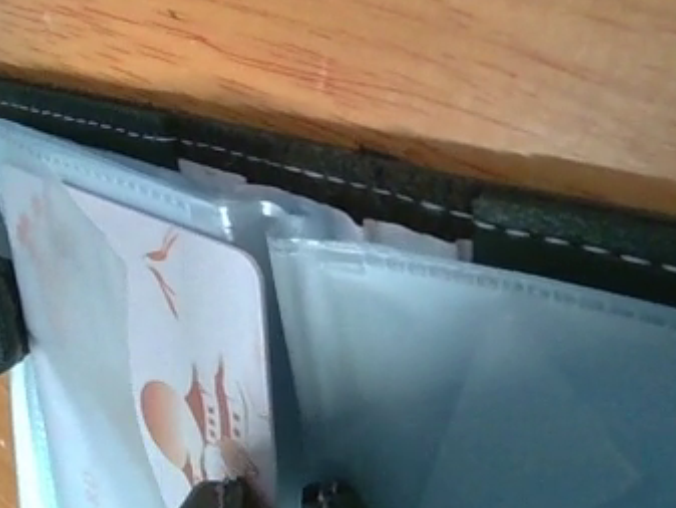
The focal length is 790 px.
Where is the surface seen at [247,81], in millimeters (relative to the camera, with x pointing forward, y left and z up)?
(86, 10, 19)

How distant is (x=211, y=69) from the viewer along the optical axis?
0.291 feet

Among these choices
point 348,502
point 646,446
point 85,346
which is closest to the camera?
point 646,446

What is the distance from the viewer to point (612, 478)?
0.07m

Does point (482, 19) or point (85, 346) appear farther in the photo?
point (85, 346)

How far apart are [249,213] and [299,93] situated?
0.01 metres

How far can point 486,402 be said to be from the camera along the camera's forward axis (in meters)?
0.07

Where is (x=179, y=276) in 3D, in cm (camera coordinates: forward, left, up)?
(8.8, 1.8, -0.2)

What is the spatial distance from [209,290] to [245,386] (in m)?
0.01

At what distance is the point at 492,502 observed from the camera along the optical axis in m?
0.07

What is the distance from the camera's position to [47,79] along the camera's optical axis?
112 mm

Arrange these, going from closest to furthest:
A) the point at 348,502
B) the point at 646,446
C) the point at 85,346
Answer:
the point at 646,446 → the point at 348,502 → the point at 85,346

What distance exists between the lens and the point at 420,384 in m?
0.07

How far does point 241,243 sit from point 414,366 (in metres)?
0.02

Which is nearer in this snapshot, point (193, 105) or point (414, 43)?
point (414, 43)

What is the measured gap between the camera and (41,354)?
0.393ft

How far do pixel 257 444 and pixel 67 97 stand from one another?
55 mm

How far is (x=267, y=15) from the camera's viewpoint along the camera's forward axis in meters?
0.08

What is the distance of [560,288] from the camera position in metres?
0.06

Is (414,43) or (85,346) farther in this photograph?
(85,346)

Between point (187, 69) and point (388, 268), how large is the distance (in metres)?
0.04

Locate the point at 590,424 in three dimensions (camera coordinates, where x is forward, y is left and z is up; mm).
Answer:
(65, -20, -14)
